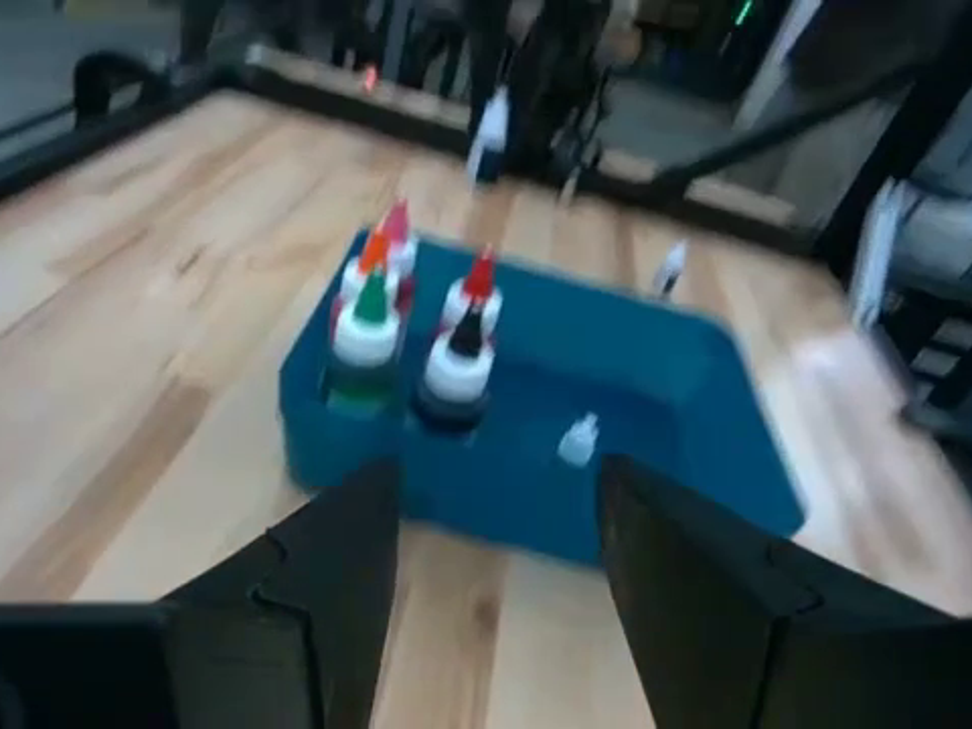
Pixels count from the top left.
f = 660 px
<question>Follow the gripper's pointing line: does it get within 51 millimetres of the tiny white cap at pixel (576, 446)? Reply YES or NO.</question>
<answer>NO</answer>
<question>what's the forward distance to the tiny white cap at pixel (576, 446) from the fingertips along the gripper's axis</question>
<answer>220 millimetres</answer>
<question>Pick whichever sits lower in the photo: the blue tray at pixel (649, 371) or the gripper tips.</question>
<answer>the gripper tips</answer>
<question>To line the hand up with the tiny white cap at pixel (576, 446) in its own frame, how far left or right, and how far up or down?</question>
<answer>right: 60 millimetres, down: 103 millimetres</answer>
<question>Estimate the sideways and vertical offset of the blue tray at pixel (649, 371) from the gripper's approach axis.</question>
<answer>right: 133 millimetres, down: 103 millimetres</answer>
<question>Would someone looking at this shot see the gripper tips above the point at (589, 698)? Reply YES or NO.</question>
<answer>YES</answer>
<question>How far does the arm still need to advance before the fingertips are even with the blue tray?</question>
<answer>340 millimetres</answer>
